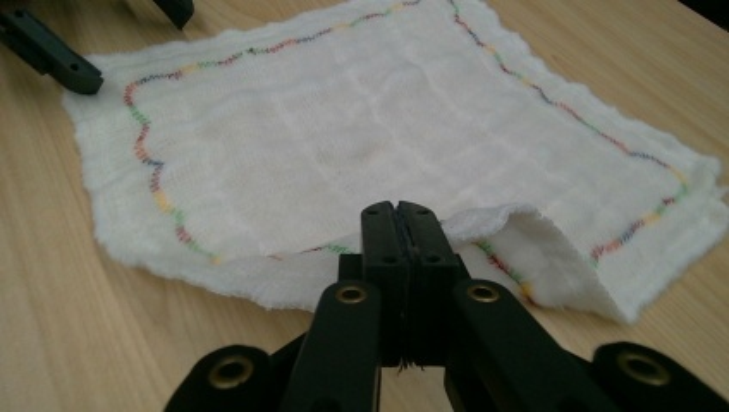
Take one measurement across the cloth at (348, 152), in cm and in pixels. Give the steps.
True size ≈ 36.8 cm
Endpoints: (78, 141), (717, 168)
Size in pixels = √((717 - 78)² + (168 - 141)²) = 640 px
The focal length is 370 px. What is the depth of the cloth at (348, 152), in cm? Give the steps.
Depth = focal length · true size / size in pixels = 370 · 36.8 / 640 = 21.3 cm
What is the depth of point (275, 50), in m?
0.23
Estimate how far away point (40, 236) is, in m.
0.16
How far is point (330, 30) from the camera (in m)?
0.25
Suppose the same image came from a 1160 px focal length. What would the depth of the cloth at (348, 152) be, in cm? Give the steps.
Depth = focal length · true size / size in pixels = 1160 · 36.8 / 640 = 66.7 cm
